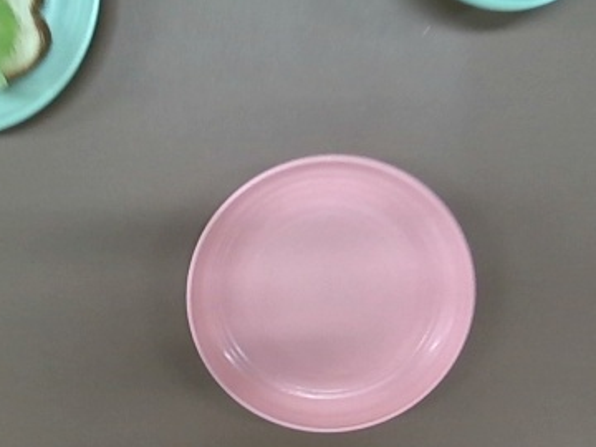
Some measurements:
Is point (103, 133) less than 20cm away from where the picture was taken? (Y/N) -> N
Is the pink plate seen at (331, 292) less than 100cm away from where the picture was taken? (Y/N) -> Y
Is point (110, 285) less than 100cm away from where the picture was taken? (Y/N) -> Y
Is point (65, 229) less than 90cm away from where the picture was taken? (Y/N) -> Y
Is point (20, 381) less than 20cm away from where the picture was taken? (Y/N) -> N
